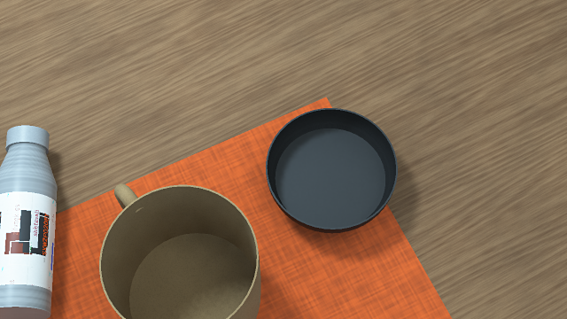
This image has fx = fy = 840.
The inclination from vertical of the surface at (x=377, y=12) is 90 deg.
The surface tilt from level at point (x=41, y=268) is 57 deg.
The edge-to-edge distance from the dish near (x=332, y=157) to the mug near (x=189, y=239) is 3.5 centimetres.
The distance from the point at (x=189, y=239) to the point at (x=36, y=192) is 11.1 centimetres.
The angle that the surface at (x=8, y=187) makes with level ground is 12 deg.
